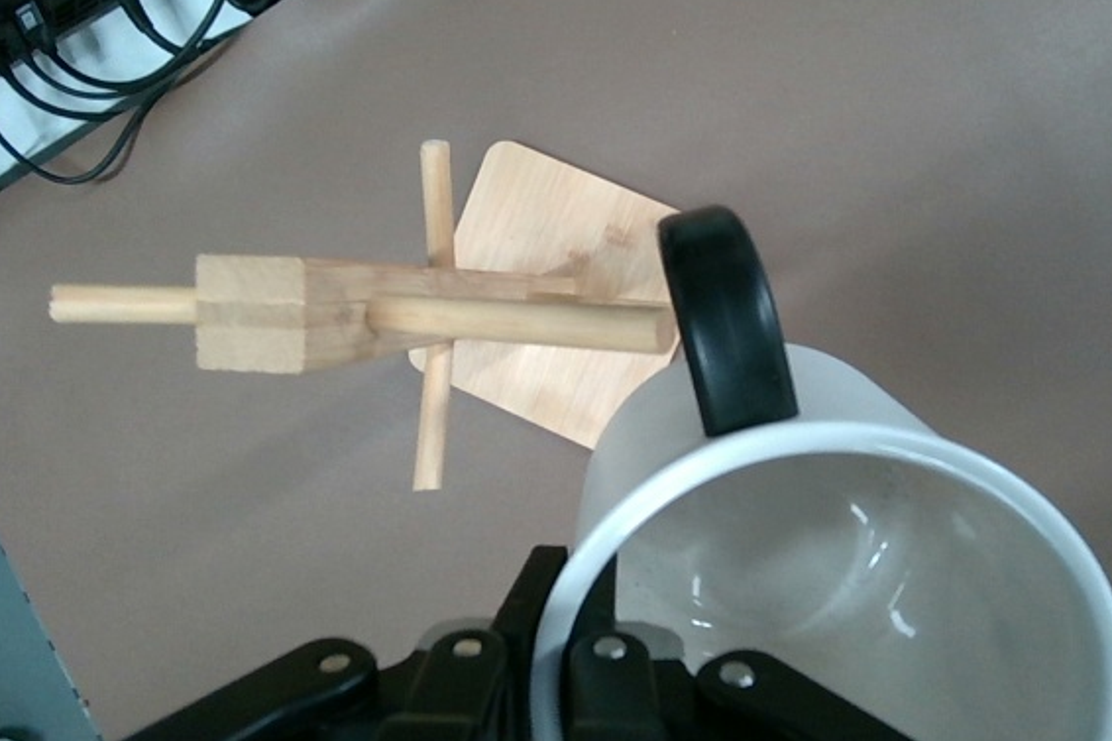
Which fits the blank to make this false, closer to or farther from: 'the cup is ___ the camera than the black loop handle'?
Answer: closer to
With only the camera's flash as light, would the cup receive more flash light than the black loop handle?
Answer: no
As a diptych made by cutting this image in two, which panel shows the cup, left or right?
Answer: right
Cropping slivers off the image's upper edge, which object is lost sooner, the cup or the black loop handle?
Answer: the black loop handle
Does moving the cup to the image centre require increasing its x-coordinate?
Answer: no
